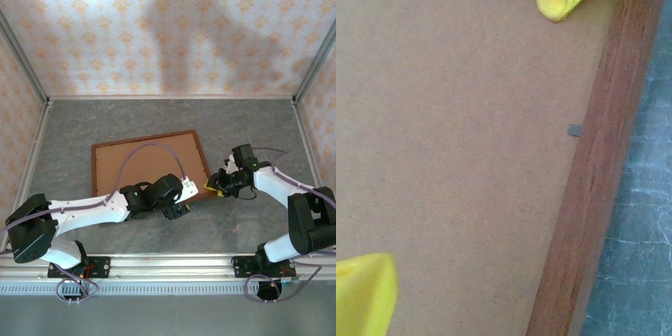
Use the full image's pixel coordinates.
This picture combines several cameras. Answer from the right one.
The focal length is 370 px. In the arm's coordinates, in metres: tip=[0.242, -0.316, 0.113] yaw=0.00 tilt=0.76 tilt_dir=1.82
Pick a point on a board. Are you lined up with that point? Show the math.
Board: at (410, 115)
Going straight down, the gripper lands at: (572, 261)
Gap right in the picture ≈ -0.095 m
Gap up in the picture ≈ 0.077 m
Picture right, in the arm's axes = (cos(yaw), sin(yaw)) = (cos(0.00), sin(0.00)) = (1.000, 0.000)
Picture up, in the arm's axes = (-sin(yaw), cos(yaw)) = (0.000, 1.000)
Move = gap right · picture right + gap up · picture up = -0.095 · (1.000, 0.000) + 0.077 · (0.000, 1.000) = (-0.095, 0.077) m
Target = tip + move = (0.242, -0.316) + (-0.095, 0.077) = (0.147, -0.239) m
Distance to move = √((-0.095)² + 0.077²) = 0.122 m
Lined up (within 0.02 m)? 0.122 ≥ 0.02, so no
